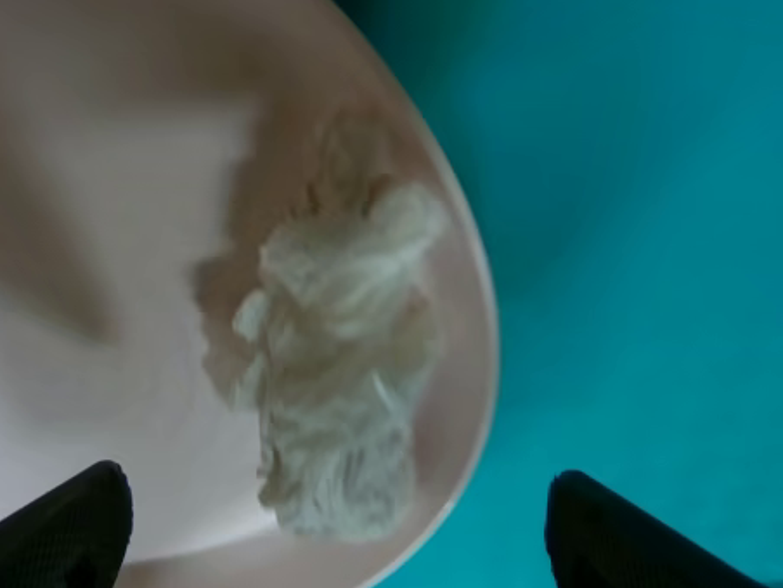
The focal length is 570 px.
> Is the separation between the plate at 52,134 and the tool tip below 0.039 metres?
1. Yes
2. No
2
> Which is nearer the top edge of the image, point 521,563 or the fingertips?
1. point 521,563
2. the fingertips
2
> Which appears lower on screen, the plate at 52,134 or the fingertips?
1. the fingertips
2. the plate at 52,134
1
